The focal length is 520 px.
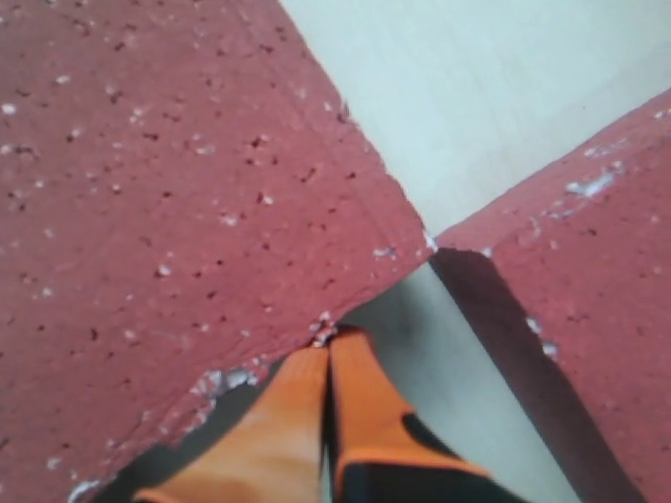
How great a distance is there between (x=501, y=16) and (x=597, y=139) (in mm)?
49

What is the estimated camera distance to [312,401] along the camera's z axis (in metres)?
0.084

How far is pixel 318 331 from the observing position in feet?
0.361

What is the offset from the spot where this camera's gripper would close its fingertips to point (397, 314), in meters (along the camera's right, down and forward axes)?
(0.020, -0.006, 0.038)

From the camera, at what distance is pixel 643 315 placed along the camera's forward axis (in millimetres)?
116

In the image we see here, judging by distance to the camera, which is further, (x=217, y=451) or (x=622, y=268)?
(x=622, y=268)

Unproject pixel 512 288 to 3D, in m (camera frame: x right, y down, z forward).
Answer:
(0.039, 0.013, 0.113)

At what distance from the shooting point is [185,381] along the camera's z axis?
0.114m

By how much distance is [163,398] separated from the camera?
11.4 centimetres

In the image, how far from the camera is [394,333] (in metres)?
0.158

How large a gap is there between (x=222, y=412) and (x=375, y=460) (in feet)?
0.316

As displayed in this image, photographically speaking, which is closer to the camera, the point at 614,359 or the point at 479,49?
the point at 614,359

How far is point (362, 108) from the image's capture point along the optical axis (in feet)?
0.531

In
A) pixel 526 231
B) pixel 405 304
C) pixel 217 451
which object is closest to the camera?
pixel 217 451

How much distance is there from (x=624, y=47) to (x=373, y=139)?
8.8cm

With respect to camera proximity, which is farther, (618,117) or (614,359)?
(618,117)

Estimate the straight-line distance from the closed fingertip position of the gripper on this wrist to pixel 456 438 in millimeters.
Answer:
63

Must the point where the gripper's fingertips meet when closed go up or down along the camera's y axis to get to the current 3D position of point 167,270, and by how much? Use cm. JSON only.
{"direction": "up", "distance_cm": 2.3}

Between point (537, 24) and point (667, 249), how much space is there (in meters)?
0.087

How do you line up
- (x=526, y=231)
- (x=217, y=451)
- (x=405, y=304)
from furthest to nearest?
(x=405, y=304)
(x=526, y=231)
(x=217, y=451)

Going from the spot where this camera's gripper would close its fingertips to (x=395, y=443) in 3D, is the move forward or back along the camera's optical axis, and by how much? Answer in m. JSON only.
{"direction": "back", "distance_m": 0.048}

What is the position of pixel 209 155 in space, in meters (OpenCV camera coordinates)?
(-0.029, -0.017, 0.119)

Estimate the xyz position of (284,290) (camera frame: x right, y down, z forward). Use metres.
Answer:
(-0.011, 0.014, 0.116)

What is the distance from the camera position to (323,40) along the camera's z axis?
16.2cm

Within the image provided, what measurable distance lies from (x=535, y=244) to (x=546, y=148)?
0.209ft

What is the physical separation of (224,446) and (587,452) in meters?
0.099

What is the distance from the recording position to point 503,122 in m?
0.165
